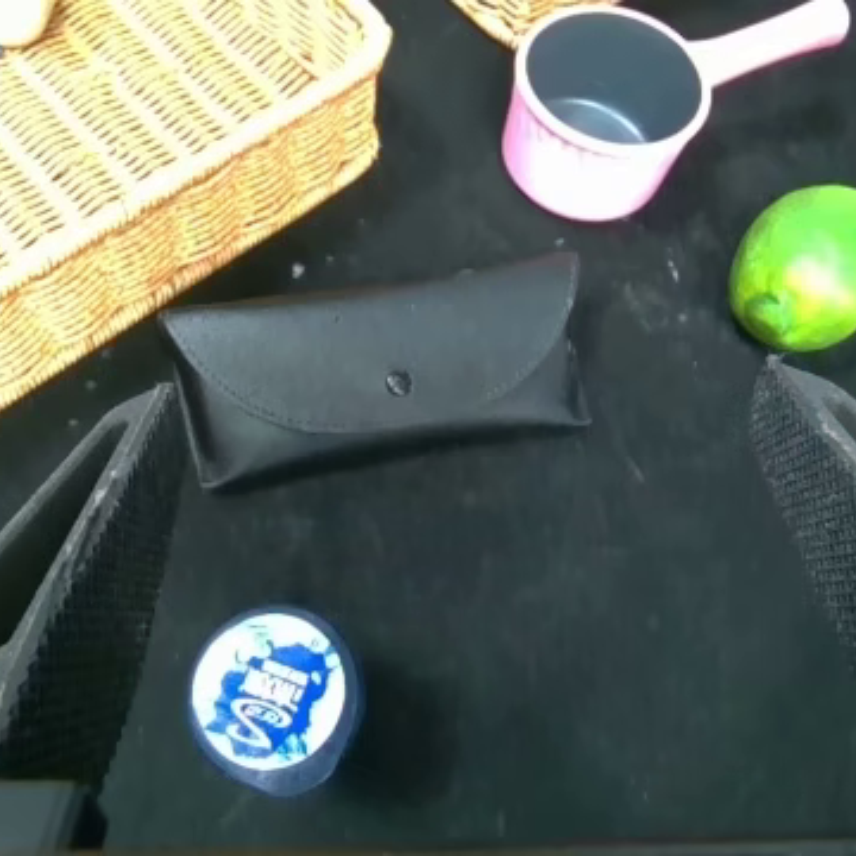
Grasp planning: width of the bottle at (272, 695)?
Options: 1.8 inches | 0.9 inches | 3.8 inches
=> 1.8 inches
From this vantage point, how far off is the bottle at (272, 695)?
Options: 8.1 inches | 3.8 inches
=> 8.1 inches
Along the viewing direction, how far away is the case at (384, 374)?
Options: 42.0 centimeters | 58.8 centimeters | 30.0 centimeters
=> 30.0 centimeters
